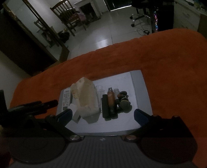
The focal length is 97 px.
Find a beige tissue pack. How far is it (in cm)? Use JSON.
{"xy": [86, 98], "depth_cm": 34.2}
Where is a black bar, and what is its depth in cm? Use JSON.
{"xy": [105, 106], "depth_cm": 34.6}
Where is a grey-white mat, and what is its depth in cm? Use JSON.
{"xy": [137, 82], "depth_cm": 36.5}
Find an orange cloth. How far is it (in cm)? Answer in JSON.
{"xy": [168, 58], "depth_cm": 34.8}
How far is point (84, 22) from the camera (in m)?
1.916
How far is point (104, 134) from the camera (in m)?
0.313
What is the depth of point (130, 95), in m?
0.350
